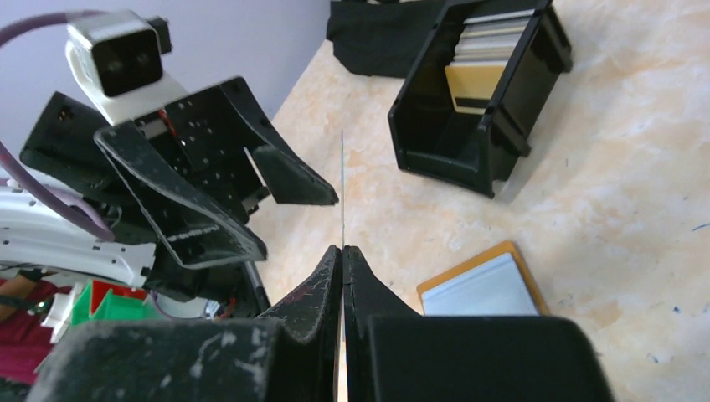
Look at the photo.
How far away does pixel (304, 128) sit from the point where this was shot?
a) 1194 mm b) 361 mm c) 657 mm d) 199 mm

c)

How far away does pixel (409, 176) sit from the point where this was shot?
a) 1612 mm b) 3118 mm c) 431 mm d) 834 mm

c)

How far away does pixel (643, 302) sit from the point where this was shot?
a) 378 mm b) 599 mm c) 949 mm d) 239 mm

d)

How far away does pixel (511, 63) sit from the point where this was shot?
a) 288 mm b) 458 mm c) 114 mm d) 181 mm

a)

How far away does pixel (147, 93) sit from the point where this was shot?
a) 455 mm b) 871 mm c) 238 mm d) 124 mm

c)

